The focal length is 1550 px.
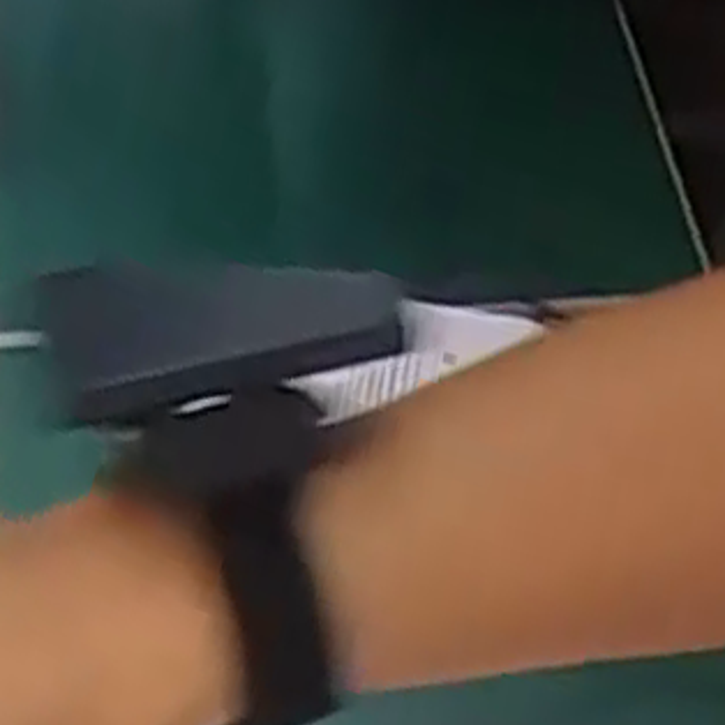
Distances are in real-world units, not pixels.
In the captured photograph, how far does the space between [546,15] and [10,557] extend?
51.8 cm

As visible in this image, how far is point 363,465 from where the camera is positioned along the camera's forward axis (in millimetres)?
291

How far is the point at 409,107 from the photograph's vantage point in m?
0.85

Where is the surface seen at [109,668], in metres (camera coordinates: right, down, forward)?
(-0.046, 0.056, 0.280)

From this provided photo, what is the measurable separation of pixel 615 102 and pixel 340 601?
1.793 ft

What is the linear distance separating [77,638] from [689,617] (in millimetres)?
126

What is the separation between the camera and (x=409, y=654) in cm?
30.3

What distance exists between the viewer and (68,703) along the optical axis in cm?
28.1

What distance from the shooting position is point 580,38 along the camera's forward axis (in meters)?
0.74

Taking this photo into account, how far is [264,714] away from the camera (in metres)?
0.29

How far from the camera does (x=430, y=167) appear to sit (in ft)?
2.97

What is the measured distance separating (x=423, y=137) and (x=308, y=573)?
60.7 cm

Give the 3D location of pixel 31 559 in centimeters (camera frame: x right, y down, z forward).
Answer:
(-6.3, 3.8, 29.2)

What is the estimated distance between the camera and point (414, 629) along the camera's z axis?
30.1cm

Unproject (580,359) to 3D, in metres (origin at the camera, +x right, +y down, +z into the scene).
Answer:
(0.042, 0.000, 0.309)

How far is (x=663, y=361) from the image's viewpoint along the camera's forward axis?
0.30m
